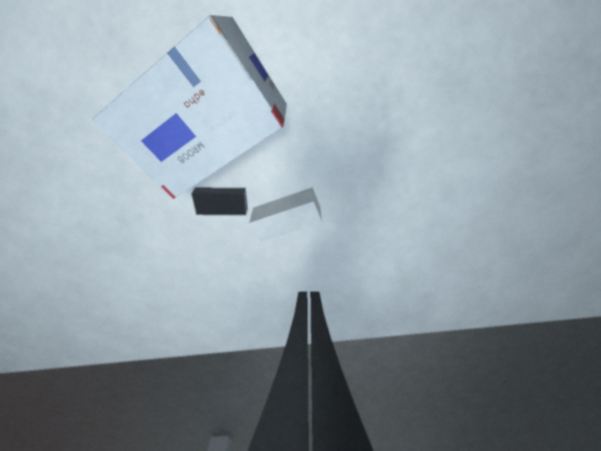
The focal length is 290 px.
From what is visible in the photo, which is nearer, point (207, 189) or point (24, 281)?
point (207, 189)

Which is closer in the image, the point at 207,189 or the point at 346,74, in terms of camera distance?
the point at 346,74

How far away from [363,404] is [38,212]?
2.318 m

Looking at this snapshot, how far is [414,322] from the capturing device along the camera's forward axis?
55.8 centimetres

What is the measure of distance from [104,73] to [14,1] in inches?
3.45

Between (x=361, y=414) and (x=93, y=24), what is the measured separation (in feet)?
8.601

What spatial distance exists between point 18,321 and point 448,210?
0.786 metres

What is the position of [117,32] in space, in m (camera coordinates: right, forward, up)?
(-0.183, 0.292, 0.193)

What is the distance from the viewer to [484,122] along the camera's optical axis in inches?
13.52

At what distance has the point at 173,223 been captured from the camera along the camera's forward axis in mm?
424

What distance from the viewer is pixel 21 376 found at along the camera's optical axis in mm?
1889

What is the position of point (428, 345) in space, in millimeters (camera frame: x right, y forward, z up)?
(750, 1703, -701)

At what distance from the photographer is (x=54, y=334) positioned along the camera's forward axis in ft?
1.893

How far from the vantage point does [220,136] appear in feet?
0.860

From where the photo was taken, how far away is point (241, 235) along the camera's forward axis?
0.437 metres

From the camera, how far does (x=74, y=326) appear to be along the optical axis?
562mm

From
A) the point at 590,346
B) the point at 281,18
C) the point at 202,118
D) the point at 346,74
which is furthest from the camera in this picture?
the point at 590,346
